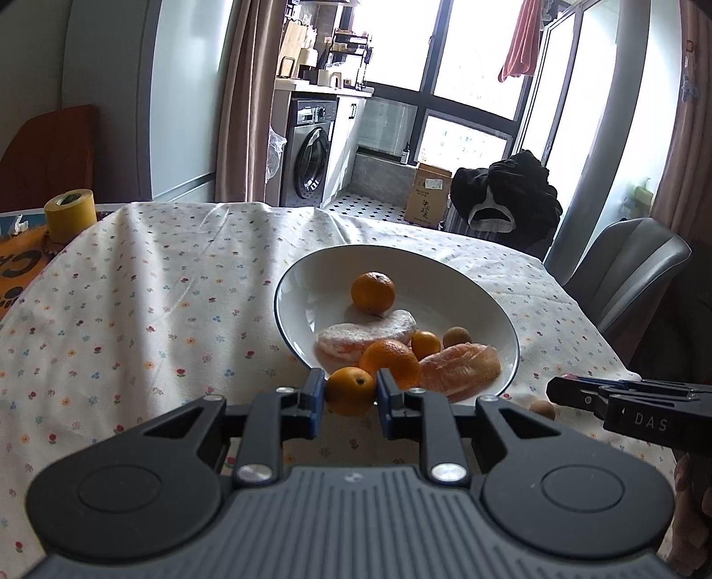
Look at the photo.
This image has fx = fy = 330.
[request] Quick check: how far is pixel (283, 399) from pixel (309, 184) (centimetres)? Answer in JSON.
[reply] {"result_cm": 190.0}
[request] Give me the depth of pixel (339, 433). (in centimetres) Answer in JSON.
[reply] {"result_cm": 20.3}
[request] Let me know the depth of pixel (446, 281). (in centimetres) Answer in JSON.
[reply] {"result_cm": 32.7}
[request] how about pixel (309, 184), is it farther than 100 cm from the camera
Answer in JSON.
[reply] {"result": true}
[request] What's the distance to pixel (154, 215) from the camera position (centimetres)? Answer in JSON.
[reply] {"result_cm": 39.7}
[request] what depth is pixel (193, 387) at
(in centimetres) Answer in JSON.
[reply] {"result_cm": 20.6}
